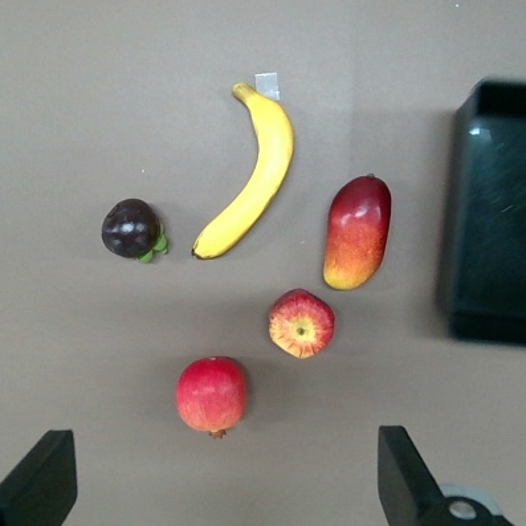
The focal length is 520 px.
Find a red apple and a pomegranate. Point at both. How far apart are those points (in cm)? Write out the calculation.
Red apple: pixel (301, 315), depth: about 52.0 cm
Pomegranate: pixel (212, 384), depth: about 52.6 cm
Difference in the image plane: about 11.5 cm
Depth difference = 52.6 - 52.0 = 0.6 cm
Straight-line distance = sqrt(difference in the image plane^2 + depth difference^2) = sqrt(11.5^2 + 0.6^2) = 11.5 cm
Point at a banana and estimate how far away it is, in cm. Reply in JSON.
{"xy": [272, 123], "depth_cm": 51.8}
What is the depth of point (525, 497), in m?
0.595
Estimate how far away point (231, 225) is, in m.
0.532
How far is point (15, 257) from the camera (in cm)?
58.3
